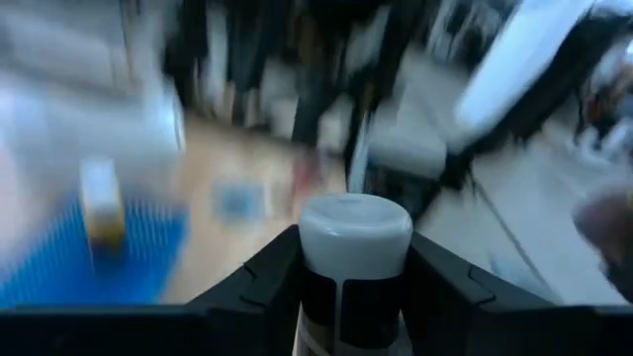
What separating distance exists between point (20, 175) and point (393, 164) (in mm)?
611

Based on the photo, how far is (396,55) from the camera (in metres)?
0.553

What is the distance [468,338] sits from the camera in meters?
0.061

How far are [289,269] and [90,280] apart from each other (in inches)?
12.95

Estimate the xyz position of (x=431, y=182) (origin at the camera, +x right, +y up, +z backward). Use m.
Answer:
(0.248, -0.003, -0.707)

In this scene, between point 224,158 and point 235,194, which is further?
point 224,158

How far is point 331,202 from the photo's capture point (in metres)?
0.098

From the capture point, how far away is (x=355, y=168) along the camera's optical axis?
611mm

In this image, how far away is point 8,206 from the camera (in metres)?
0.346

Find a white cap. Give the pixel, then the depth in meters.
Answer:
(355, 259), 0.081 meters

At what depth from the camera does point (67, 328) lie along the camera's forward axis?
3.5 cm

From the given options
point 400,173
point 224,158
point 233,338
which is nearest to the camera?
point 233,338

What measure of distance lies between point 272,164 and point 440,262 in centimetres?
52.3

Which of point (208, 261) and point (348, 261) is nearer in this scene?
point (348, 261)

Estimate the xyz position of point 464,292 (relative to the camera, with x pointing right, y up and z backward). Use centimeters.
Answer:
(2.9, -2.2, -6.3)

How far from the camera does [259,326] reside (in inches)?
2.08

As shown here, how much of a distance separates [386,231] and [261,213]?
0.405 metres

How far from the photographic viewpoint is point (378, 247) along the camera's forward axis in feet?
0.265
